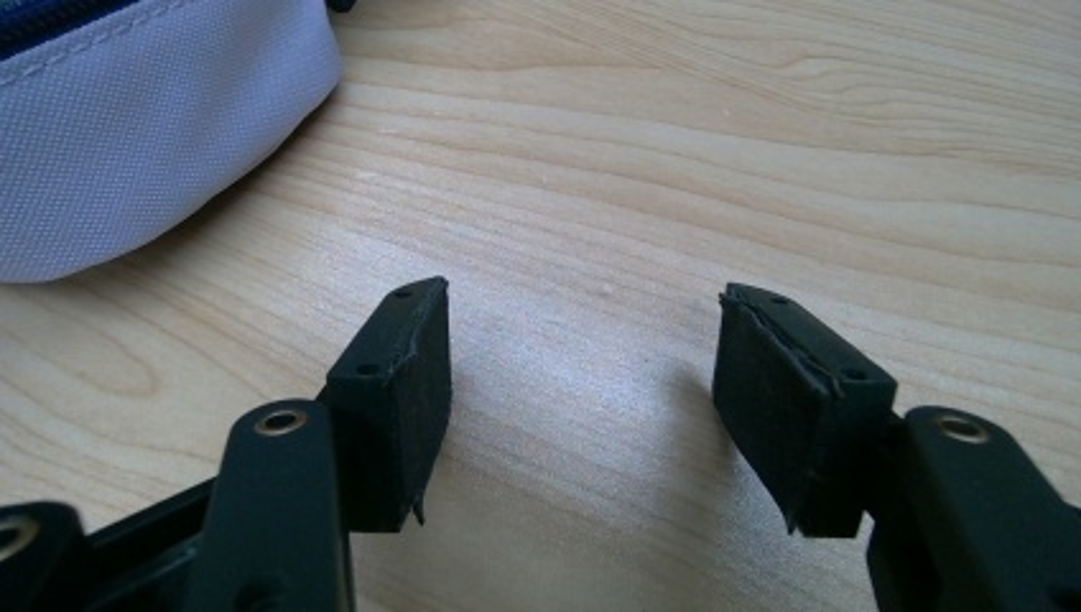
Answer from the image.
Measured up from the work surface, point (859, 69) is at 0.0 inches.
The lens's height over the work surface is 4.0 inches.
